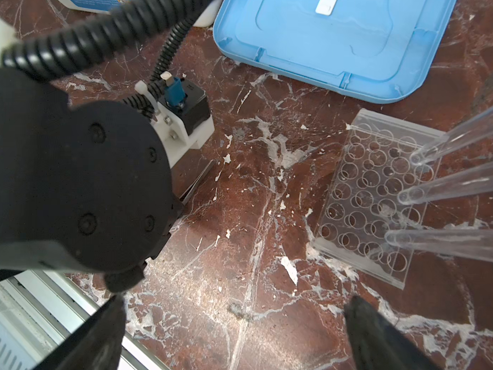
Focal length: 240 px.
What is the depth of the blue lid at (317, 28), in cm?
26.5
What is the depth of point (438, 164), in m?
0.236
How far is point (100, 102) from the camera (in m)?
0.083
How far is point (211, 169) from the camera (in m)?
0.290
